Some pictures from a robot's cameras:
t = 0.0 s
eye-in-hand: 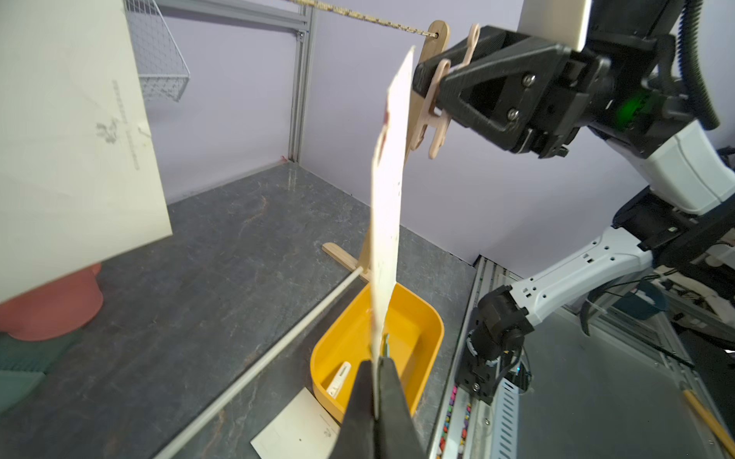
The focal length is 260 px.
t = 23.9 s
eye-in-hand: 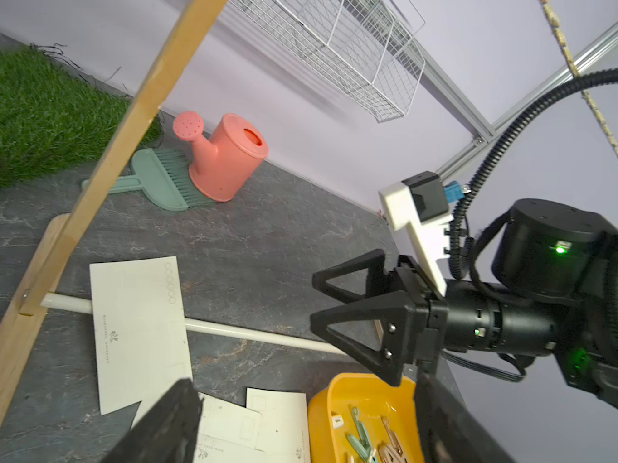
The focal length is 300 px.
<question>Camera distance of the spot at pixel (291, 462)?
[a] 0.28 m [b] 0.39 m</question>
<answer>b</answer>
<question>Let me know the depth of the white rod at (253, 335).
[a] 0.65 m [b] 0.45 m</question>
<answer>b</answer>
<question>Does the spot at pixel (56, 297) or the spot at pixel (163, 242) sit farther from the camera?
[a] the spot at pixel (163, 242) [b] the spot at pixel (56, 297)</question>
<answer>a</answer>
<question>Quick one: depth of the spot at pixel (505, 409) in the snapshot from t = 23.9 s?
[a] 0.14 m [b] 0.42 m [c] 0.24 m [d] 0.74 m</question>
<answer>d</answer>
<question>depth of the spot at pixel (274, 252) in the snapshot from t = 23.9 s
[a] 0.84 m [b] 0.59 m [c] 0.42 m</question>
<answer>b</answer>
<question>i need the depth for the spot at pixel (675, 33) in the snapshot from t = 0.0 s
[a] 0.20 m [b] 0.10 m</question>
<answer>a</answer>
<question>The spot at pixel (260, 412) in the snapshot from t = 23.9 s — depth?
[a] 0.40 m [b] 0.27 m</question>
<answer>a</answer>
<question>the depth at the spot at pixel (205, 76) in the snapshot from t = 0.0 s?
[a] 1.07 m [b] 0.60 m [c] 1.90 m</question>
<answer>b</answer>
